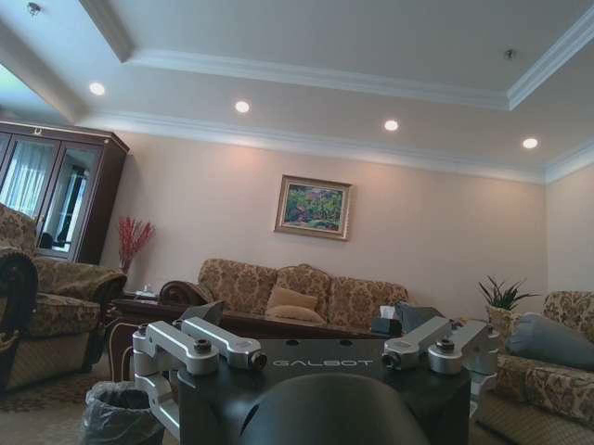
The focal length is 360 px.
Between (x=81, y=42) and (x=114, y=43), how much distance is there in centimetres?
28.6

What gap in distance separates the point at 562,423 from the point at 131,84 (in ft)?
13.643

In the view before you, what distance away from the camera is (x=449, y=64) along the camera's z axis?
2.916m

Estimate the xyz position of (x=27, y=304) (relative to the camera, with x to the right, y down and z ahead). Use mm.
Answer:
(-1222, 365, 1657)

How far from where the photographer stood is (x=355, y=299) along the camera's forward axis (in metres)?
3.461

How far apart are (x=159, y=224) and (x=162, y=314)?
2517 mm

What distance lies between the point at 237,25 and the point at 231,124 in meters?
1.451

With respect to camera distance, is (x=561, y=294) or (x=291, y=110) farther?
(x=291, y=110)

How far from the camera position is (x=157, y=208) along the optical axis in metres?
3.988

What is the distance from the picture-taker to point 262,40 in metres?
2.935

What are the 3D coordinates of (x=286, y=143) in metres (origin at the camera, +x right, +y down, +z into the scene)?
(-0.075, -0.945, 4.178)

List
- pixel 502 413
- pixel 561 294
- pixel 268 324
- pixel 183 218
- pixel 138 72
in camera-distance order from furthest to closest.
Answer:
pixel 183 218
pixel 138 72
pixel 561 294
pixel 502 413
pixel 268 324

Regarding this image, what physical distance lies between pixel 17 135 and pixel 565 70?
16.295 feet

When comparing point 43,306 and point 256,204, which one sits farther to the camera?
point 256,204

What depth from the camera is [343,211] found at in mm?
3994

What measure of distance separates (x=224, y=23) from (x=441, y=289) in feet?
10.647

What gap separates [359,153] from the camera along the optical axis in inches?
163.44

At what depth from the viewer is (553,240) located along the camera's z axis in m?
3.873

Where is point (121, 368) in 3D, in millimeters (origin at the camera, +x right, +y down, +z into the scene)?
(-773, 645, 1622)

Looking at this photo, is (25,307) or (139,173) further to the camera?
(139,173)

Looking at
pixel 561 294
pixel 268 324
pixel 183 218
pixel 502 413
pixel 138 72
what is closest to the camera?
pixel 268 324

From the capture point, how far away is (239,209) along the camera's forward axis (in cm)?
399.8

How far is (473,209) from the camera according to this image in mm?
4039
